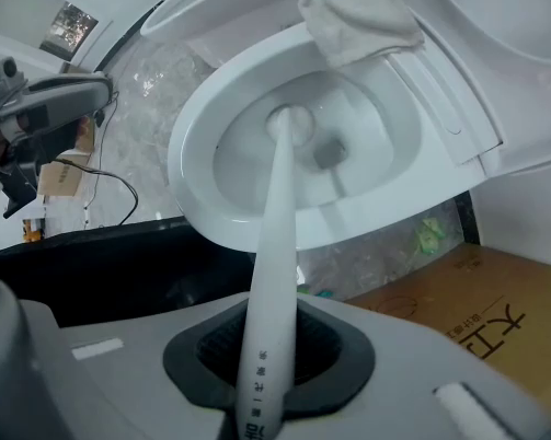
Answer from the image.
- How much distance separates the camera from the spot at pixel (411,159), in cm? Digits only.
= 17.7
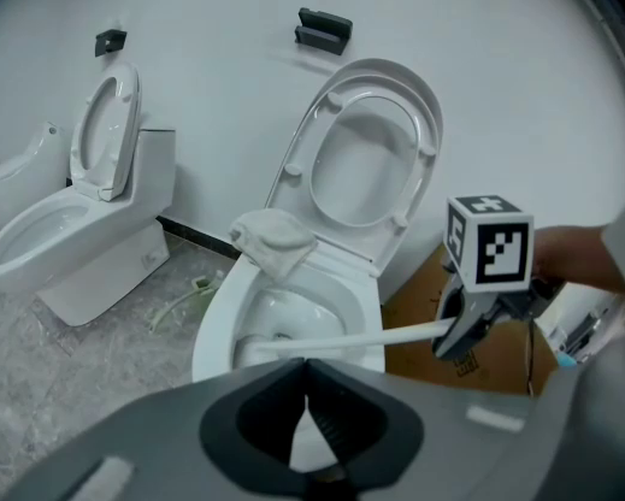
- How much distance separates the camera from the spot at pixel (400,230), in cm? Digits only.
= 47.0
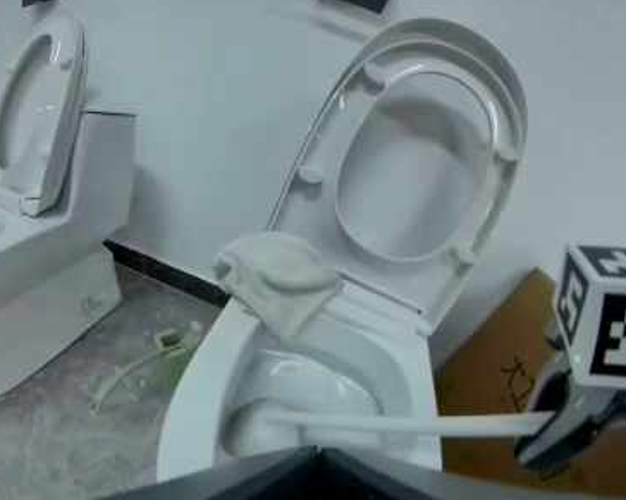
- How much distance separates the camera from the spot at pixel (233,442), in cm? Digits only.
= 28.5
